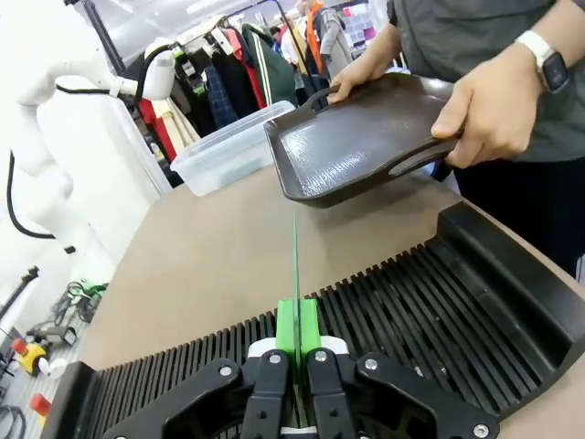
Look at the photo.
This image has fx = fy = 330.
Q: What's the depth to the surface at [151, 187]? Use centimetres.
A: Somewhere near 196.0 centimetres.
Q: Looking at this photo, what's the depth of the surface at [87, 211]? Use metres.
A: Maybe 1.830 metres.
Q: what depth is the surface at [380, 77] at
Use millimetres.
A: That's 603 millimetres.
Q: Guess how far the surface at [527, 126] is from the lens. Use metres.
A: I'd say 0.237 metres.
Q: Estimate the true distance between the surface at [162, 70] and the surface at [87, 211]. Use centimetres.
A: ~147.7 centimetres
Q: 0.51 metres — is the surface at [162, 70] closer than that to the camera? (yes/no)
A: no
